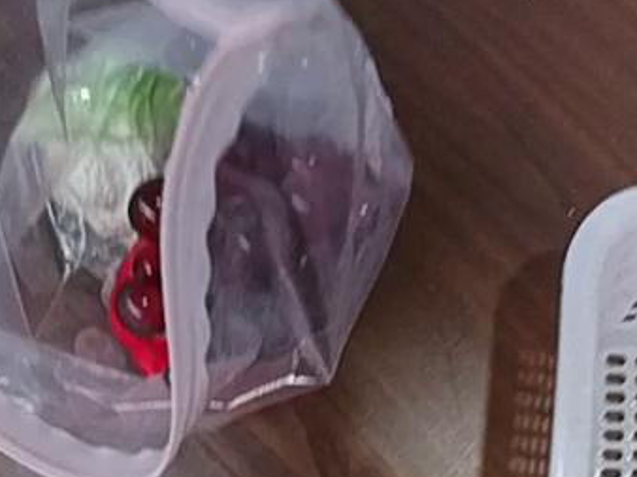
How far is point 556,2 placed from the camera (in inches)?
14.60

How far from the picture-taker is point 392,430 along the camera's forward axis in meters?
0.303

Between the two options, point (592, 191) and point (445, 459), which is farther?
point (592, 191)

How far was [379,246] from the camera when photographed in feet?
1.062

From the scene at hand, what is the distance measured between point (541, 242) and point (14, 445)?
0.874 feet

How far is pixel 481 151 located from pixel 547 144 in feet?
0.127

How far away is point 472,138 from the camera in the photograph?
0.347 m

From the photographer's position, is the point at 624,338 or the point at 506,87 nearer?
the point at 624,338

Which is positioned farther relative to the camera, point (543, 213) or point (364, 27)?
point (364, 27)

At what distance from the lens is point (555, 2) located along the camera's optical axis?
37.1cm

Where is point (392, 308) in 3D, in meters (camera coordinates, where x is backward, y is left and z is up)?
(-0.323, -0.038, -0.035)

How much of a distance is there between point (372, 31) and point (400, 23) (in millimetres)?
18

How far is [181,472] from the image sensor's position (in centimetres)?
30.8

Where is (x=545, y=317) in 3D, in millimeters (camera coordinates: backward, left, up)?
(-311, -116, -40)

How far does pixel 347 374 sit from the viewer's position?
1.034ft

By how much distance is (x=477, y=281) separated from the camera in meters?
0.321

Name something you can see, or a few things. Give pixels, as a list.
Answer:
- bag (104, 195)

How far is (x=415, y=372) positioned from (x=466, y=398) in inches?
1.13
